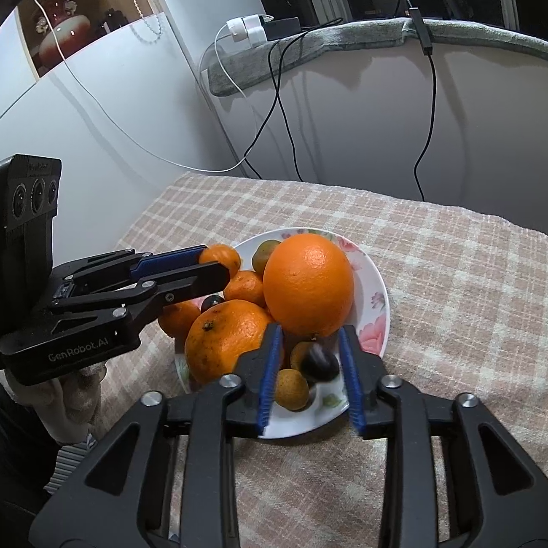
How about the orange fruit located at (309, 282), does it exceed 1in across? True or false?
True.
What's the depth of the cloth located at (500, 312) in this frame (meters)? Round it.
0.17m.
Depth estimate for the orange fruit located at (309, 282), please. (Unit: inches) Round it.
6in.
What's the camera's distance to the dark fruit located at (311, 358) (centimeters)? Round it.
16cm.
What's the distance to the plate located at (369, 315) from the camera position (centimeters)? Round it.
18cm.
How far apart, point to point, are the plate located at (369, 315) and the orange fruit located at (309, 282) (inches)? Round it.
2in.
